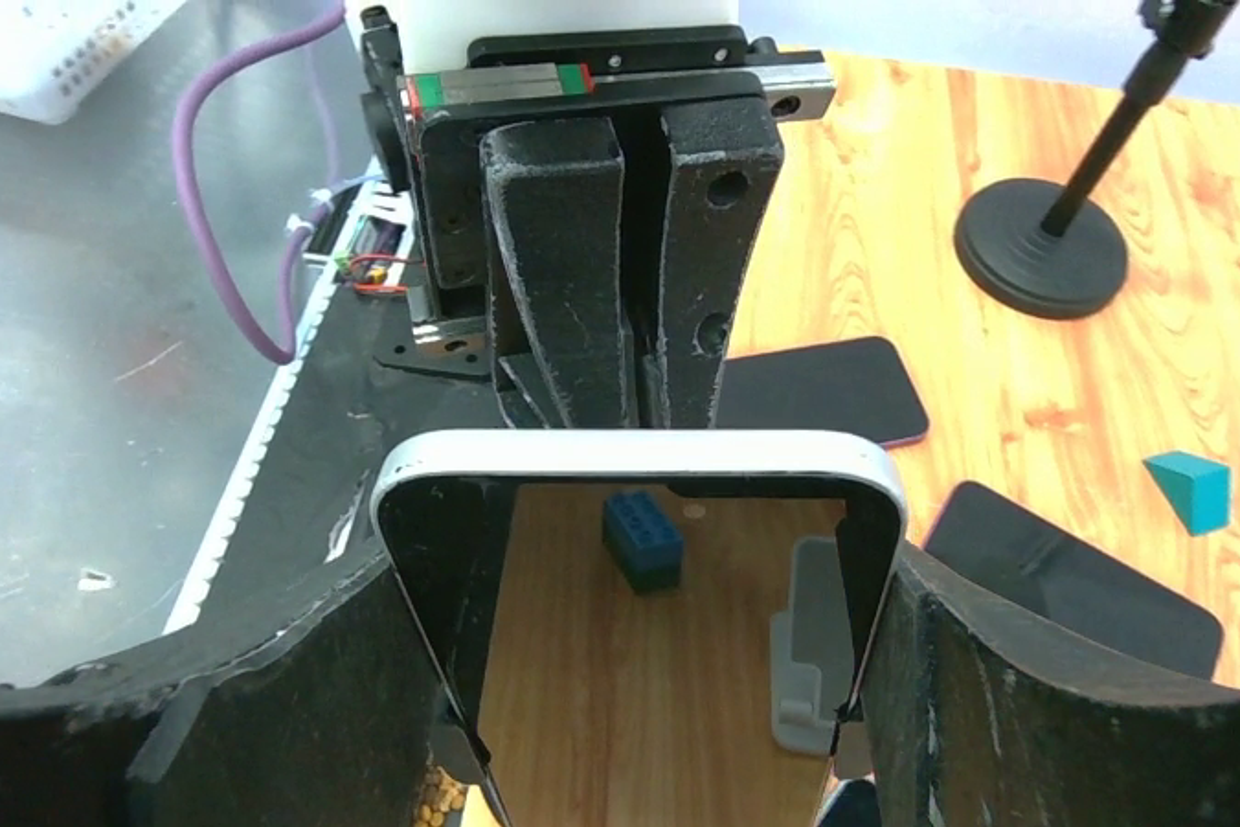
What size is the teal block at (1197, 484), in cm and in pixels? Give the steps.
Actual span ≈ 4.4 cm
Edges: (1180, 453), (1221, 527)
Span in the image = √((1221 − 1180)² + (527 − 453)²) = 85 px
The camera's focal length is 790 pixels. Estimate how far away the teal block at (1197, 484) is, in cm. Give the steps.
Depth = focal length × actual span / span in the image = 790 × 4.4 / 85 = 40.9 cm
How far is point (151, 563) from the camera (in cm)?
37.2
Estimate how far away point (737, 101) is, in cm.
13.9
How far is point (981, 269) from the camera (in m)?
0.50
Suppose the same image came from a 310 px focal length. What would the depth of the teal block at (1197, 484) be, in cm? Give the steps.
Depth = focal length × actual span / span in the image = 310 × 4.4 / 85 = 16.0 cm
